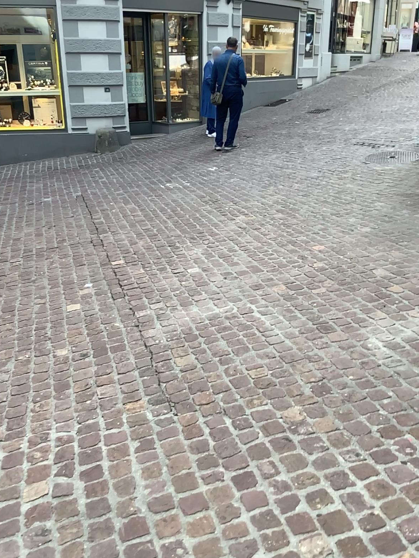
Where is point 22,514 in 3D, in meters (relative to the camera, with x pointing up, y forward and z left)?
(-0.86, 2.06, 0.68)

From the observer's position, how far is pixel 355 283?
12.2 feet

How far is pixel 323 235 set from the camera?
4.72 meters

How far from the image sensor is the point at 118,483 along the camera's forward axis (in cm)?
215

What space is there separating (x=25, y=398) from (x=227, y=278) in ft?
5.59

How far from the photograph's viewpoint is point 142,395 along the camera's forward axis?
2.73 m

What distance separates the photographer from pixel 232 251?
4.57 meters

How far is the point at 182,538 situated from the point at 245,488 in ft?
0.99

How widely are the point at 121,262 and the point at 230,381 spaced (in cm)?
215

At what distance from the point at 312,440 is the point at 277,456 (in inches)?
6.5

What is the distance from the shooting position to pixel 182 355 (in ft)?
10.0

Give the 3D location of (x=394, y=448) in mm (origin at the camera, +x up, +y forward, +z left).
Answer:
(-648, 2150, -708)

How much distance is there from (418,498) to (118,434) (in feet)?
4.03

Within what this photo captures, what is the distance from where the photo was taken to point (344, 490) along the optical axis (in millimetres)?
1975

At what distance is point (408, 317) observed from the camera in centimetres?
318

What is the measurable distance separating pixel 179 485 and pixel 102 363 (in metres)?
1.13

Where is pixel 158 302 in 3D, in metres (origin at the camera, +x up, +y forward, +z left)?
(-0.16, 3.77, 0.34)

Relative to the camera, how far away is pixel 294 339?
308 centimetres
